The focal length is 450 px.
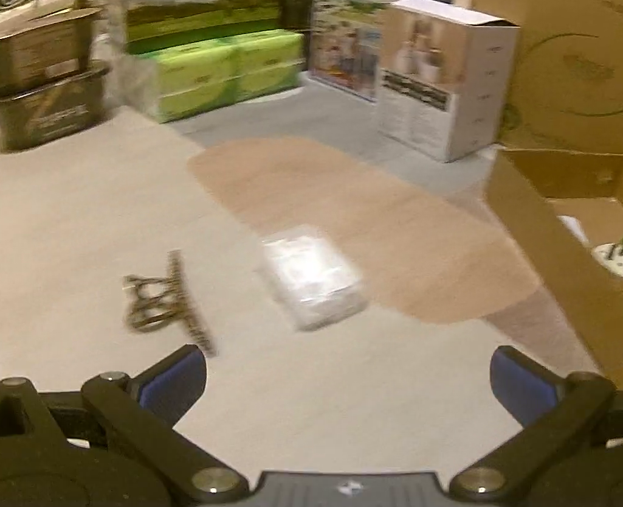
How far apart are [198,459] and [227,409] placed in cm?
22.0

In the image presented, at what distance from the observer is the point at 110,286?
1.153 feet

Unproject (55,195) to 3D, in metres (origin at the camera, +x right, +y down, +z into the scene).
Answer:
(-0.294, -0.064, 0.456)

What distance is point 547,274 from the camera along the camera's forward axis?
1.211 ft

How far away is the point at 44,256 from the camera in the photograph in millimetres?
375

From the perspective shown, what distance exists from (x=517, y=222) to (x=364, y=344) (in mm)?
214

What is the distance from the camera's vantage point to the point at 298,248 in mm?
364

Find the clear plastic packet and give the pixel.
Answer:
[315,279]

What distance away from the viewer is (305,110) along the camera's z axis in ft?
2.160

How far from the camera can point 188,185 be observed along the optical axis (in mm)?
478

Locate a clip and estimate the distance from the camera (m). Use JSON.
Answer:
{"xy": [168, 296], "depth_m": 0.347}

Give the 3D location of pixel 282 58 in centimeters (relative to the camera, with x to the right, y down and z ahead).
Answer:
(-5.1, -31.4, 68.5)

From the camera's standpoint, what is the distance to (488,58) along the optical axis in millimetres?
491

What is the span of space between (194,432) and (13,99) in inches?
20.28

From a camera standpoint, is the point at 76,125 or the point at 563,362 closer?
the point at 563,362

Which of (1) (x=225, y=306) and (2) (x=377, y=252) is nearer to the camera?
(1) (x=225, y=306)

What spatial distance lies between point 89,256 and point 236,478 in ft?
1.223

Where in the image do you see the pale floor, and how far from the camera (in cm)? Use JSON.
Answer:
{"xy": [76, 232], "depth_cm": 40.6}

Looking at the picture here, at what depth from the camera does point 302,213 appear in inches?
17.50

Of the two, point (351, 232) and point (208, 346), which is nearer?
point (208, 346)
